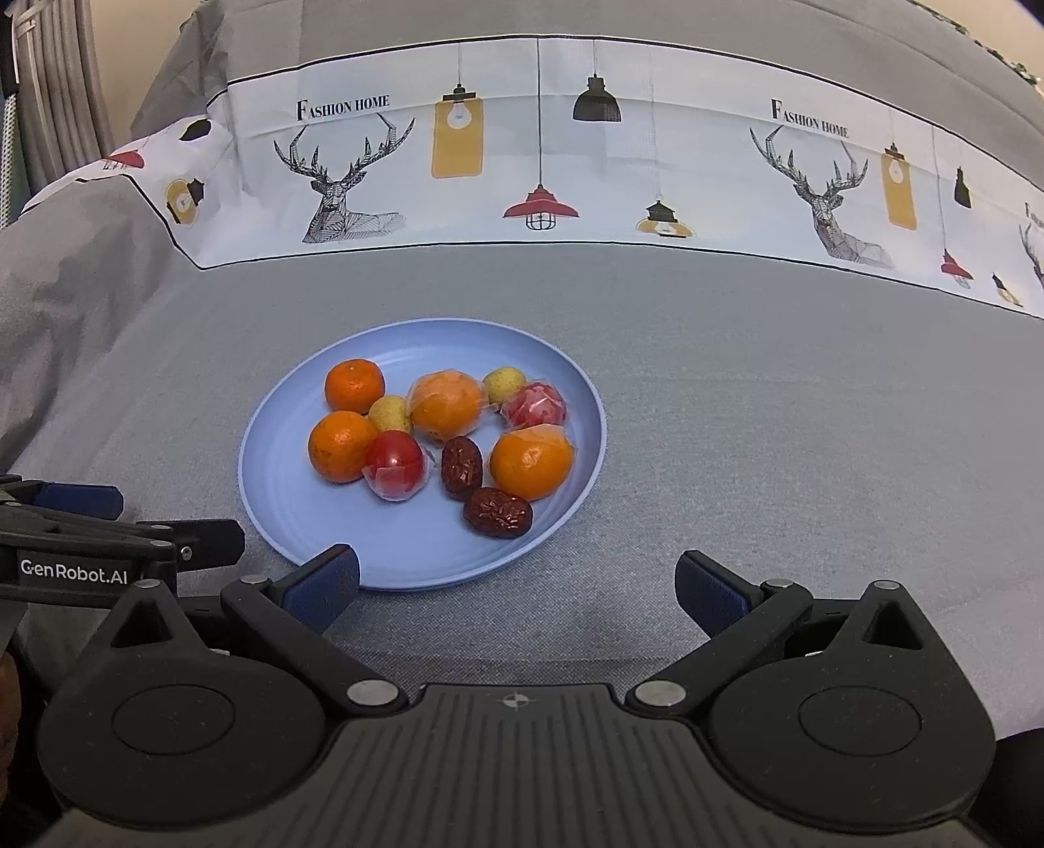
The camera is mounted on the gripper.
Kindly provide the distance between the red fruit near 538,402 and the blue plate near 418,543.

9.7cm

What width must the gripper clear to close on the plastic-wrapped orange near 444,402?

4.2cm

